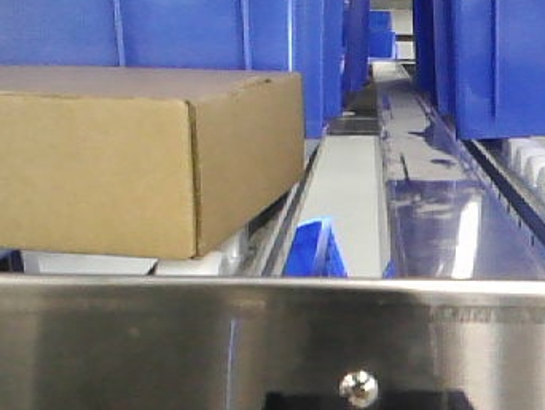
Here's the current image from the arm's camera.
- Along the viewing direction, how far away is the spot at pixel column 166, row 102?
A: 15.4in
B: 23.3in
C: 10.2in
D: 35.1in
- C
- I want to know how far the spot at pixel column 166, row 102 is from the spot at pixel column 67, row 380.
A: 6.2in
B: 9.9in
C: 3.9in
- C
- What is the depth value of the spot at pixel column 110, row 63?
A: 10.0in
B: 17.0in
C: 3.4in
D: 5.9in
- B
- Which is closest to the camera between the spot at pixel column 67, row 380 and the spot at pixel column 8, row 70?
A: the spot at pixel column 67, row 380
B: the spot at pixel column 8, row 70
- A
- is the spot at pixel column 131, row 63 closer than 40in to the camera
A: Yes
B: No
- A
